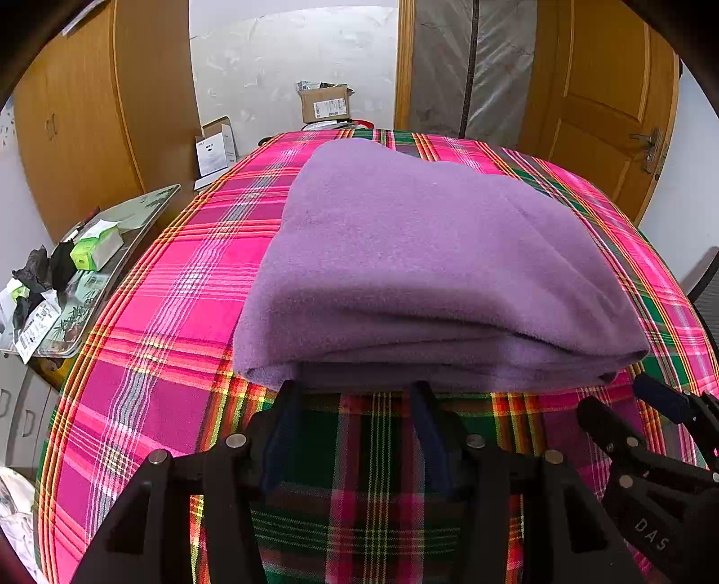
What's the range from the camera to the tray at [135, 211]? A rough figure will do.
That's 54 centimeters.

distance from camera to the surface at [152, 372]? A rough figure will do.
12 centimeters.

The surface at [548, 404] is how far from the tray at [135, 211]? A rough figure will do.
They're about 90 centimeters apart.

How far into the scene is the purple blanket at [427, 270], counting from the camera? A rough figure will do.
Its depth is about 10 centimeters.

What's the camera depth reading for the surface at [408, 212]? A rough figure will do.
12 centimeters.

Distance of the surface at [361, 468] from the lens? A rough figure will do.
I'd estimate 10 centimeters.

